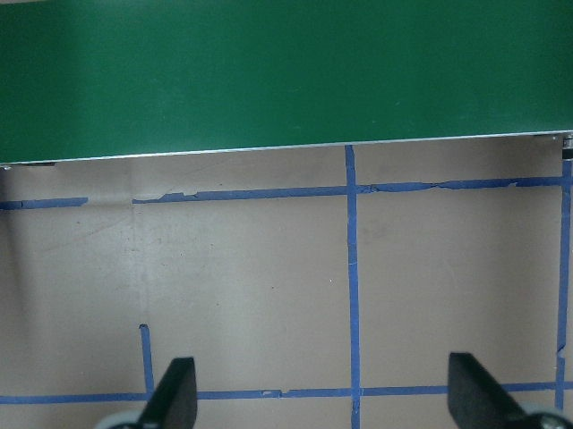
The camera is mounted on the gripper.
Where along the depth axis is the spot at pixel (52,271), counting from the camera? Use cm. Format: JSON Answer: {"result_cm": 48.4}
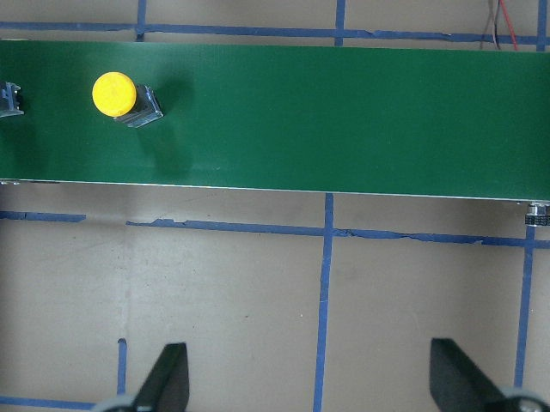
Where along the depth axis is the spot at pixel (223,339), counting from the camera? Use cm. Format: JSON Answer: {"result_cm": 48.9}
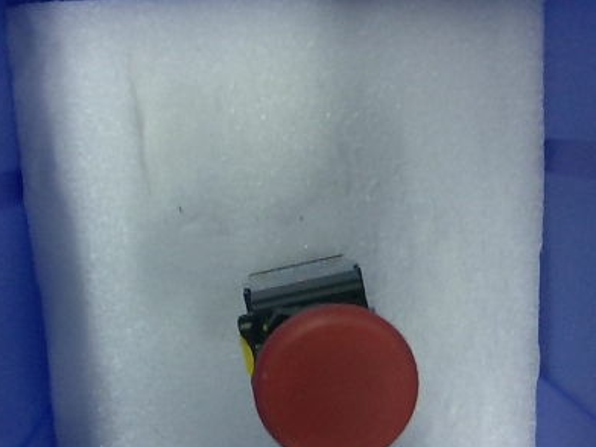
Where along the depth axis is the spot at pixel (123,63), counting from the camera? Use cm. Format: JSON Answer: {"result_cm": 21.7}
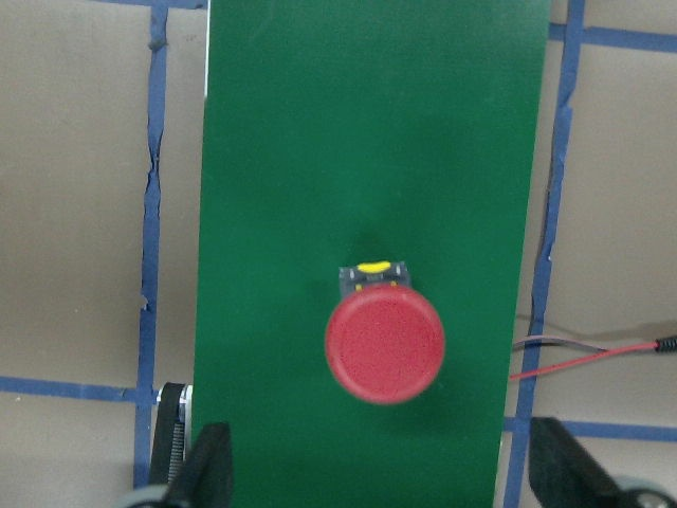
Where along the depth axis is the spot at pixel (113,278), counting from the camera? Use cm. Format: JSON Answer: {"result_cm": 29.7}
